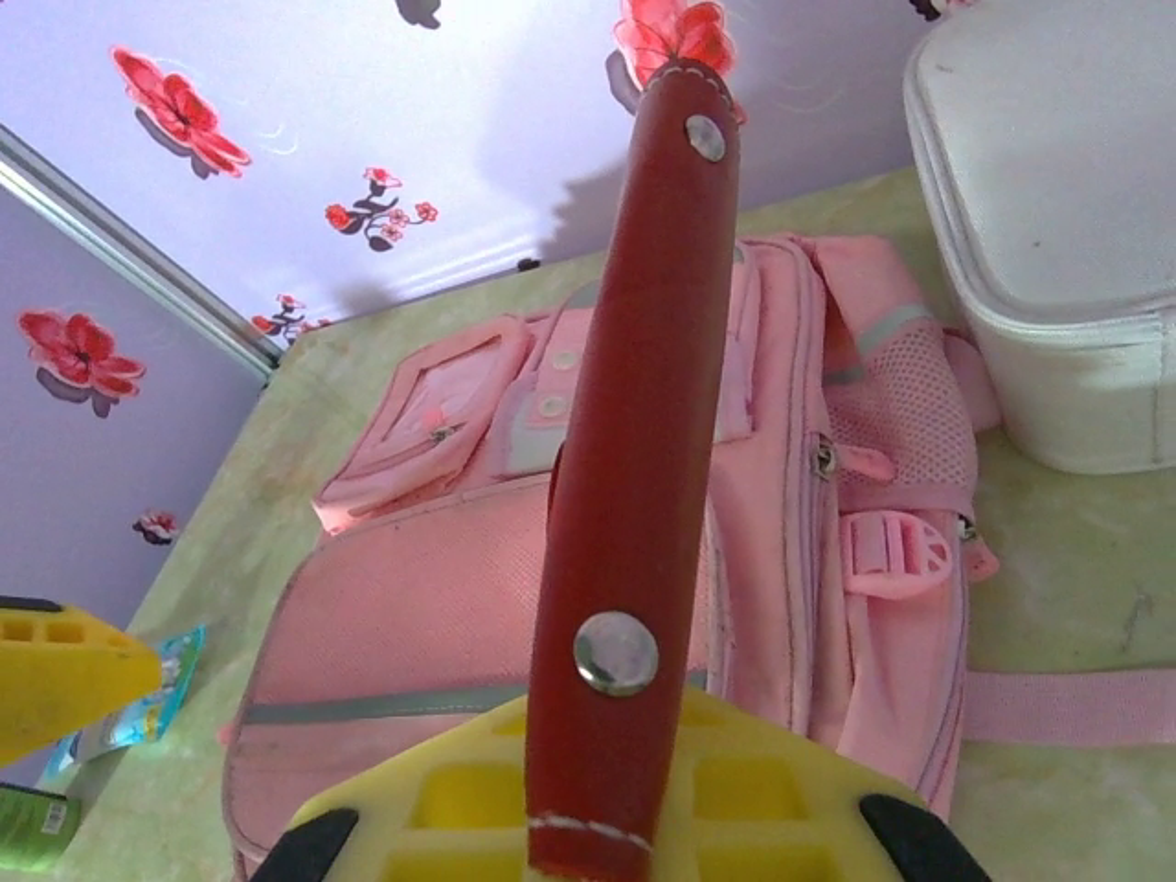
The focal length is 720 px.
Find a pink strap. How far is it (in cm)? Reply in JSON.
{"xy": [1125, 708], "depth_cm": 24.9}
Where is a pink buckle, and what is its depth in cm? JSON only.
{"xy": [895, 555], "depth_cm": 25.0}
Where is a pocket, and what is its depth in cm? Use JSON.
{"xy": [427, 430], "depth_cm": 39.5}
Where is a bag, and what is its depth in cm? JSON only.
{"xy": [842, 550], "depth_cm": 25.6}
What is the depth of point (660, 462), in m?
0.069
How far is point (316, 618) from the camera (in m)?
0.326
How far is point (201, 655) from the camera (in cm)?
56.0
